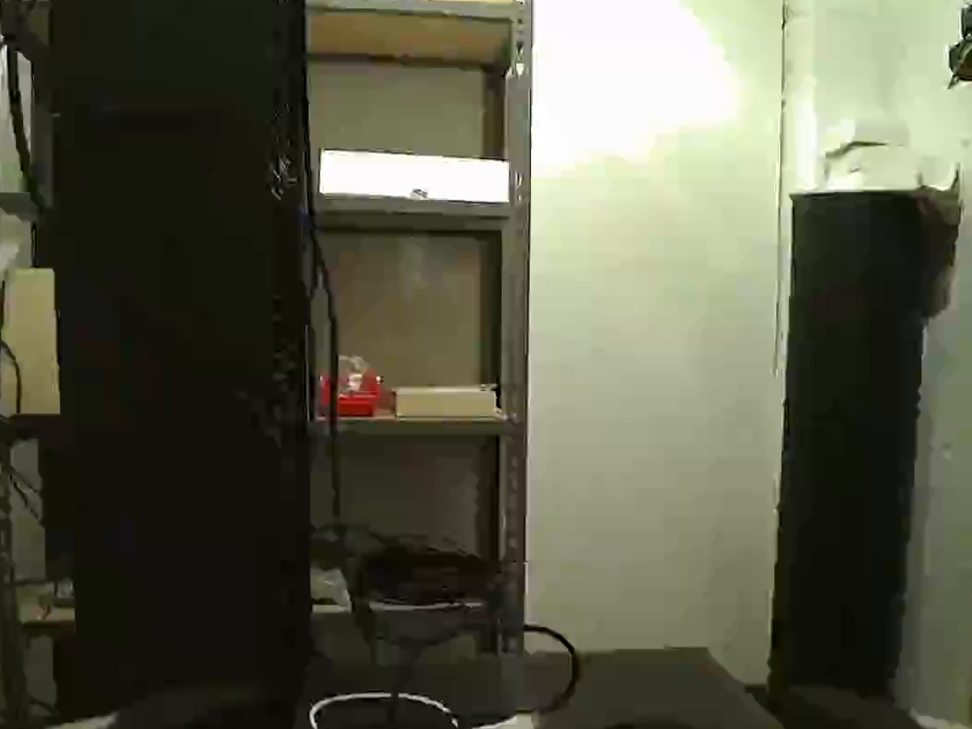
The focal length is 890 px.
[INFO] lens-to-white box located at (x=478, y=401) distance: 1628 millimetres.
